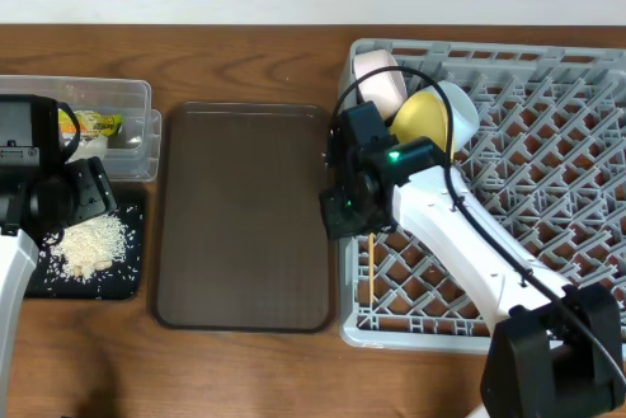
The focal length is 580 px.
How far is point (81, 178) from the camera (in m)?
0.66
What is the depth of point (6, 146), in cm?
53.0
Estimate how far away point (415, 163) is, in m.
0.58
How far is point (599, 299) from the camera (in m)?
0.44
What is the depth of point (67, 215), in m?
0.63
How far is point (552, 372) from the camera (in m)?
0.44
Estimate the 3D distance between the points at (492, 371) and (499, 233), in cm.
11.9
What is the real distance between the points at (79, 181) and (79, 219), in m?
0.04
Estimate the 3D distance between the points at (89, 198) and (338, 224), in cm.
32.0
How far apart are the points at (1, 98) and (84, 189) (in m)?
0.15
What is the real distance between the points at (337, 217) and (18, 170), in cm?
42.1
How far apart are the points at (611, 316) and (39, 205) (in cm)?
46.0
